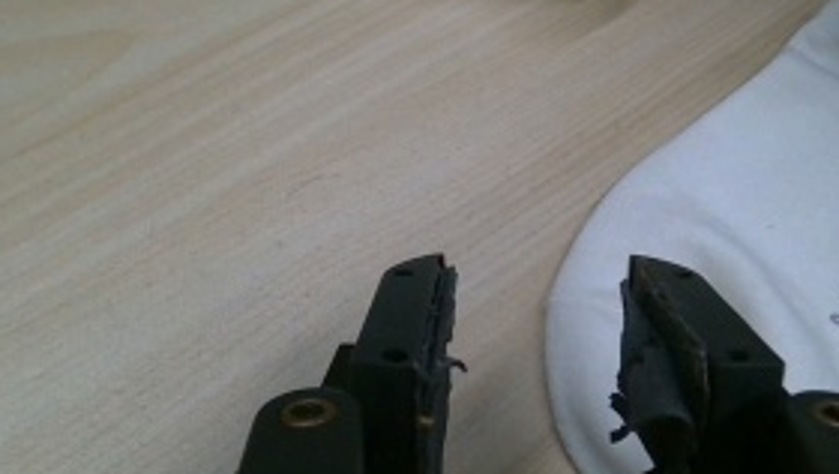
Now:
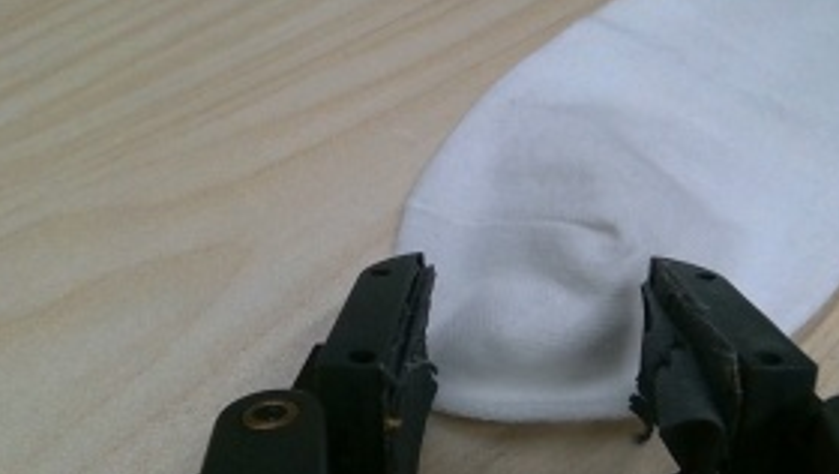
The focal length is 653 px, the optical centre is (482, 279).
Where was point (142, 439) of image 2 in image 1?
[41, 152]
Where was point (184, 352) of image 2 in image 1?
[78, 100]
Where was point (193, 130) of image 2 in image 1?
out of view
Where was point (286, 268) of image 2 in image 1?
[165, 51]
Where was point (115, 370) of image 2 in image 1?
[22, 107]
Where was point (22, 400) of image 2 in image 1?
out of view
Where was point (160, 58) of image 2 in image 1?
out of view
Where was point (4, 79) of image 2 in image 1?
out of view
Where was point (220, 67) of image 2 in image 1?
out of view
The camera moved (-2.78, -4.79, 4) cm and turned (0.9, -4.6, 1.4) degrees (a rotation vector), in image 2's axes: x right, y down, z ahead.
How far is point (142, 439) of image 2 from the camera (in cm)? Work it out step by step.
In image 1: (41, 152)
Lens distortion: small
Corrected for the turn = (41, 152) rotated by (-0.9, 4.6, -1.4) degrees = (112, 178)
Disparity in y = 178 - 439 = -261 px
Pixels from centre = 178 - 279 = -101 px
Depth = (focal length · move down - pixels from centre · move ahead) / disparity = (653 · (-4.79) - (-101) · 4) / (-261) = (-3127.87 - (-404)) / (-261) = -2723.87 / (-261) = 10.4 cm
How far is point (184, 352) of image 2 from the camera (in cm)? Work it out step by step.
In image 1: (78, 100)
Lens distortion: small
Corrected for the turn = (78, 100) rotated by (-0.9, 4.6, -1.4) degrees = (145, 127)
Disparity in y = 127 - 352 = -225 px
Pixels from centre = 127 - 279 = -152 px
Depth = (focal length · move down - pixels from centre · move ahead) / disparity = (653 · (-4.79) - (-152) · 4) / (-225) = (-3127.87 - (-608)) / (-225) = -2519.87 / (-225) = 11.2 cm
